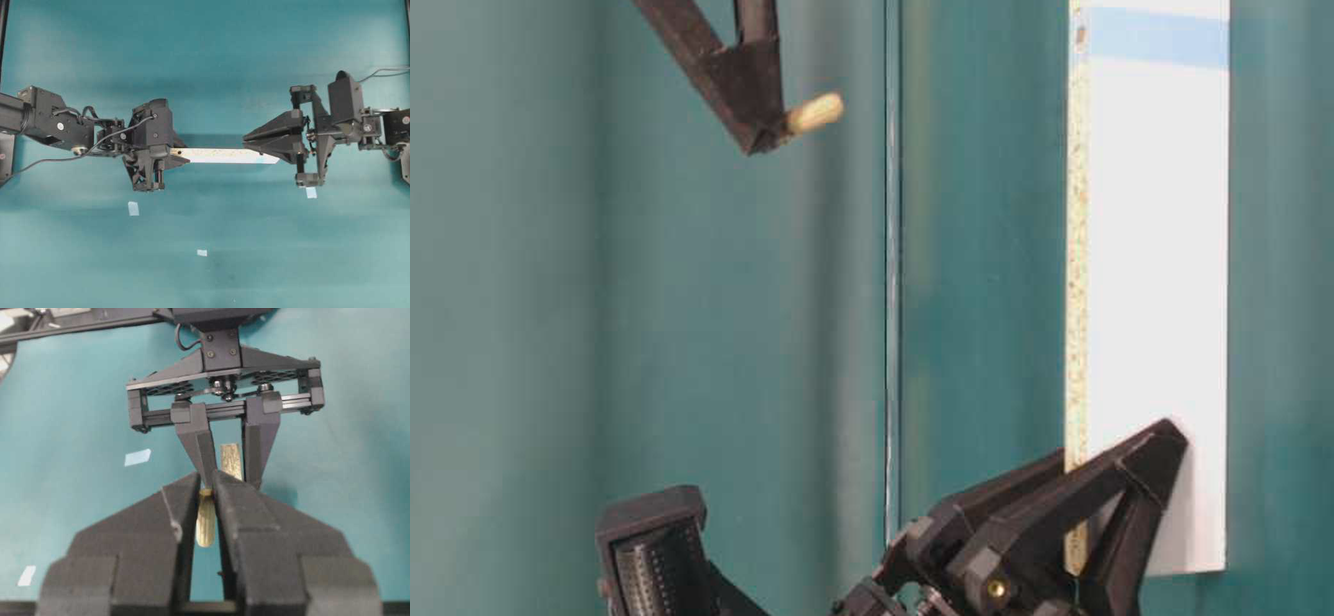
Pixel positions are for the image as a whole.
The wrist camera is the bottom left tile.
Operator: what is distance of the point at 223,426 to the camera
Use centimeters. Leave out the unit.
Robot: 44.6
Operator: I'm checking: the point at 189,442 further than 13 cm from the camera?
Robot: Yes.
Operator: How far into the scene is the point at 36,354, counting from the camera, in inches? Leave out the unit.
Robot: 22.4
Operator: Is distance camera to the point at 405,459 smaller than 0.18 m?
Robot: No.
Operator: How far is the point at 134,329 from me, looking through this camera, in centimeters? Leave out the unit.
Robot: 56.4
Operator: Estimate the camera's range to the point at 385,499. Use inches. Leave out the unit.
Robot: 13.6
